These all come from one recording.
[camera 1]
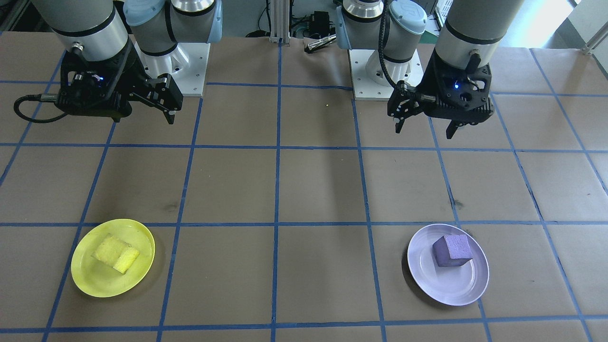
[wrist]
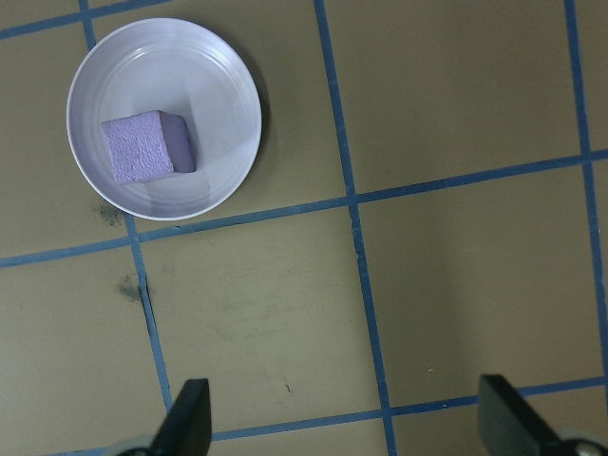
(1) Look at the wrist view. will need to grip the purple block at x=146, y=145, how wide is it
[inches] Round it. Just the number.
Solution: 3
